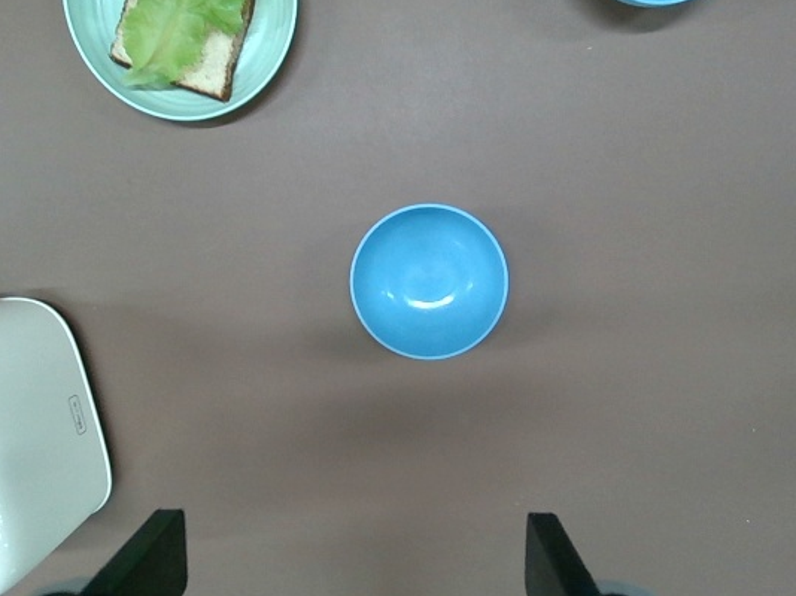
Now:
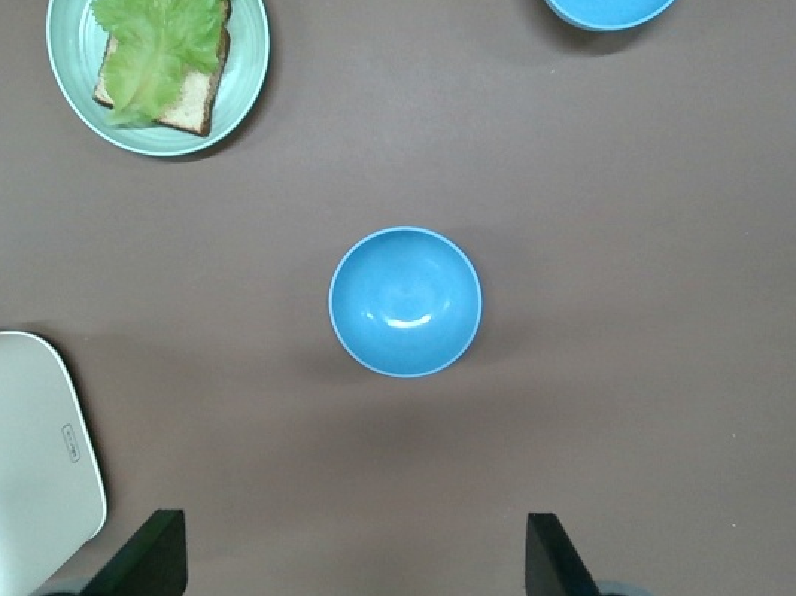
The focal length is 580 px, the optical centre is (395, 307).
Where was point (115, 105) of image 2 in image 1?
[133, 64]
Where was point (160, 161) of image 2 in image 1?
[177, 126]
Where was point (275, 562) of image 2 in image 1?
[281, 542]
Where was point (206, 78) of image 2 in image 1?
[229, 39]
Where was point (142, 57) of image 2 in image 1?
[163, 14]
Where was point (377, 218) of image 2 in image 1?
[401, 194]
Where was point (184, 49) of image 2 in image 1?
[207, 8]
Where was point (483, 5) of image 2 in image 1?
out of view
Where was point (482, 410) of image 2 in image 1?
[500, 396]
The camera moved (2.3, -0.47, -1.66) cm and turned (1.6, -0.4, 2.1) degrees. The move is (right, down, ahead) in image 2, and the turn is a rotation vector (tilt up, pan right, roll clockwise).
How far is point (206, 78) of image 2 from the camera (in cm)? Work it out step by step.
Match in image 1: (229, 39)
Lens distortion: small
Corrected for the turn = (229, 39) rotated by (-1.6, 0.4, -2.1) degrees = (226, 65)
Shift in x = 226 − 206 = 20 px
Pixels from centre = 226 − 395 = -169 px
Depth = (focal length × move right − pixels from centre × move ahead) ÷ shift = (580 × 2.3 − (-169) × (-1.66)) ÷ 20 = (1334 − 280.54) ÷ 20 = 1053.46 ÷ 20 = 52.7 cm
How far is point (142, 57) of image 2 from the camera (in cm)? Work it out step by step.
Match in image 1: (163, 14)
Lens distortion: small
Corrected for the turn = (163, 14) rotated by (-1.6, 0.4, -2.1) degrees = (161, 43)
Shift in x = 161 − 142 = 19 px
Pixels from centre = 161 − 395 = -234 px
Depth = (focal length × move right − pixels from centre × move ahead) ÷ shift = (580 × 2.3 − (-234) × (-1.66)) ÷ 19 = (1334 − 388.44) ÷ 19 = 945.56 ÷ 19 = 49.8 cm
